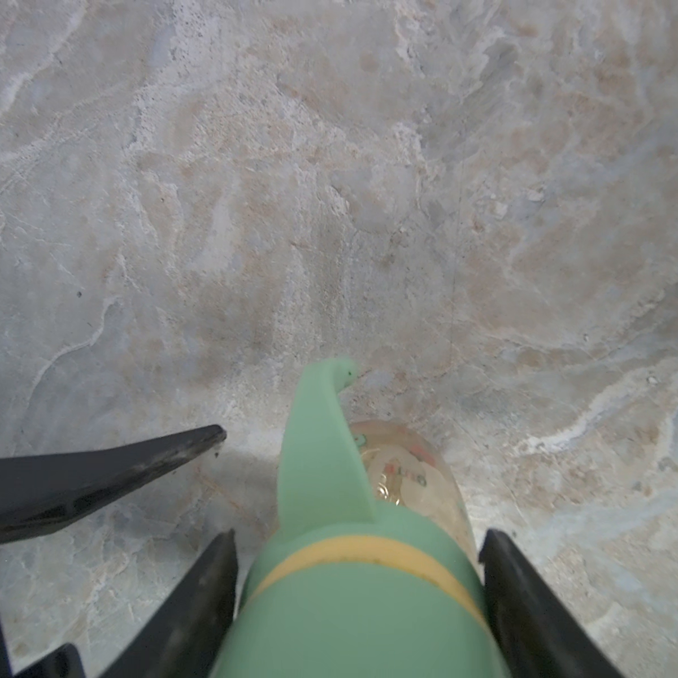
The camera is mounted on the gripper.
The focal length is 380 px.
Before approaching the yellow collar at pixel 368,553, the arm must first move 0 cm to the left and 2 cm up.
